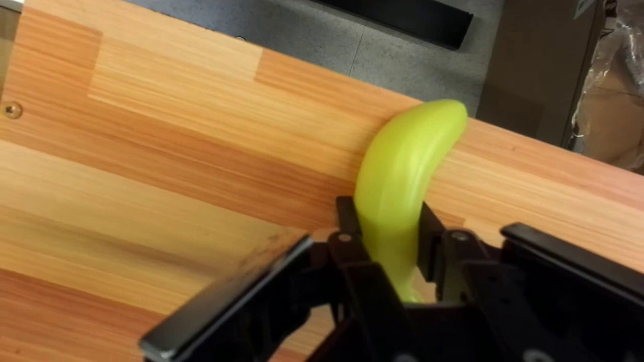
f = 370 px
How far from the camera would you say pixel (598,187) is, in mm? 179 millimetres
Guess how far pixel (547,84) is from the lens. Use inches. 17.8 inches
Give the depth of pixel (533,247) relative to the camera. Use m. 0.118 metres
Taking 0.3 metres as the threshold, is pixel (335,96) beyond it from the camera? no
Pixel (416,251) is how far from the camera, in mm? 155 millimetres
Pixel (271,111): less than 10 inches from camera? yes
